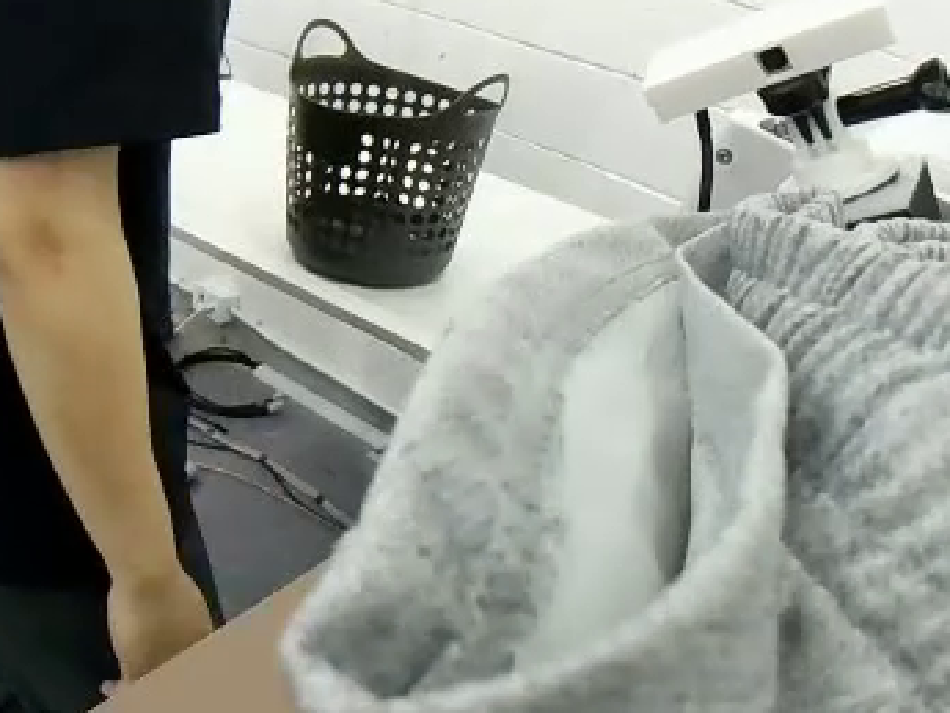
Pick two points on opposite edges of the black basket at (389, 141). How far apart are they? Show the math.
Real size ≈ 19.7 cm
Edges: (289, 137), (468, 192)
Apparent size = √((468 − 289)² + (192 − 137)²) = 187 px
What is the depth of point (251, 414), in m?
2.283
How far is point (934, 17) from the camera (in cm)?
158.1
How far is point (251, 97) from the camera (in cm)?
156.8
